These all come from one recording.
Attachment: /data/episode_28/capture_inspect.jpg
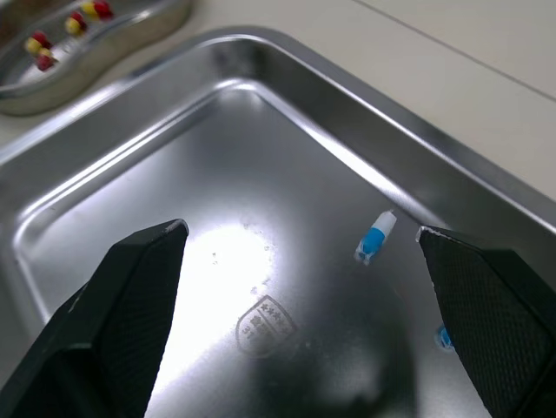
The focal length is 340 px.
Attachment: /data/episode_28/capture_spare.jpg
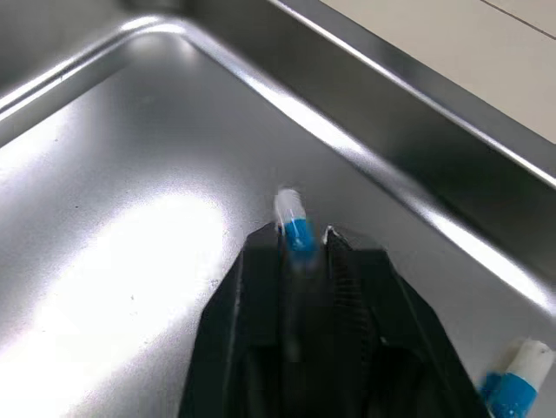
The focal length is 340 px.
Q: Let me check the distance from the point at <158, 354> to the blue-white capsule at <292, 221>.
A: 5.4 centimetres
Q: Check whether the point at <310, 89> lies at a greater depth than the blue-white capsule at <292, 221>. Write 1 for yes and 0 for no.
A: 1
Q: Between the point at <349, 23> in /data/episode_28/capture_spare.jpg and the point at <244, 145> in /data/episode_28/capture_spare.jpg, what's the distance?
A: 5.6 centimetres
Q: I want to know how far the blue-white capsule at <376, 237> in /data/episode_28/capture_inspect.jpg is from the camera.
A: 14.8 centimetres
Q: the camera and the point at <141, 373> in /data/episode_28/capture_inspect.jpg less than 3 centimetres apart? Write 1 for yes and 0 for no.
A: 0
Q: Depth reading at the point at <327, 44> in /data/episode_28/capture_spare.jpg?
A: 11.4 centimetres
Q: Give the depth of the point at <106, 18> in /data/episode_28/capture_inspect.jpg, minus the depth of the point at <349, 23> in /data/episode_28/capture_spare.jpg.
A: 15.9 centimetres
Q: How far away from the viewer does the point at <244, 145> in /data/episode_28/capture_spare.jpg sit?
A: 12.8 centimetres
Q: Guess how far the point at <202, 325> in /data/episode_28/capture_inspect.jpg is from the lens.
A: 14.6 centimetres
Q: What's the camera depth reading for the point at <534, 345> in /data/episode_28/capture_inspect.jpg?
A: 5.8 centimetres
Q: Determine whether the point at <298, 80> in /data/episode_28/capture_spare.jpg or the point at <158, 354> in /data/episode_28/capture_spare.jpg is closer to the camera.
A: the point at <158, 354> in /data/episode_28/capture_spare.jpg
